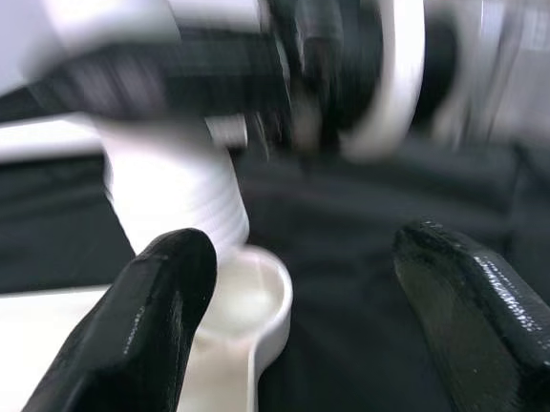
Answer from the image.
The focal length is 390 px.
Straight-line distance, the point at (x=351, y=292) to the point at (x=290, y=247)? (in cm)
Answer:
about 4.1 centimeters
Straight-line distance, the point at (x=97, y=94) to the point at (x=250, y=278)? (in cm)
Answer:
about 11.1 centimeters
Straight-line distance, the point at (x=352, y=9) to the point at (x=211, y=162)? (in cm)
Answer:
about 5.9 centimeters
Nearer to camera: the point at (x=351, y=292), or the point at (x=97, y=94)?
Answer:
the point at (x=97, y=94)
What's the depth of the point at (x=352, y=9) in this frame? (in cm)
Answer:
about 10.1 centimeters
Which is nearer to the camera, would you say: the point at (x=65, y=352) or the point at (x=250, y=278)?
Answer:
the point at (x=65, y=352)
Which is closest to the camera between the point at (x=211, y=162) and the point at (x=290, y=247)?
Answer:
the point at (x=211, y=162)
